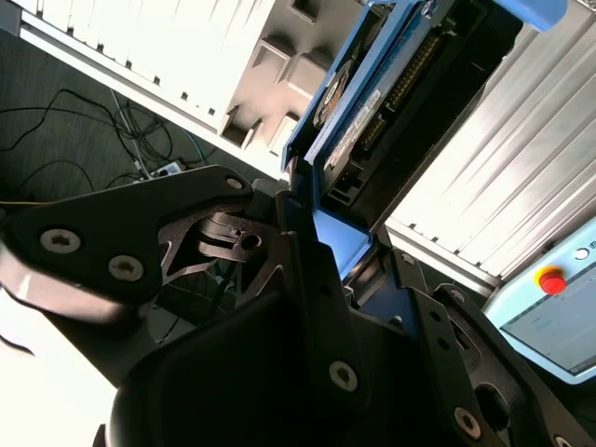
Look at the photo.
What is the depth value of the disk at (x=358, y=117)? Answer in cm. The estimated depth of the disk at (x=358, y=117) from the camera is 13.7 cm.
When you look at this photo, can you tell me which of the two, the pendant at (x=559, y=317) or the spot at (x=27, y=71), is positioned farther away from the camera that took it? Comparing how far the pendant at (x=559, y=317) and the spot at (x=27, y=71) are from the camera, the farther is the spot at (x=27, y=71).
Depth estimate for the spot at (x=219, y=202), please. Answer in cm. From the look of it, the spot at (x=219, y=202) is 10.1 cm from the camera.
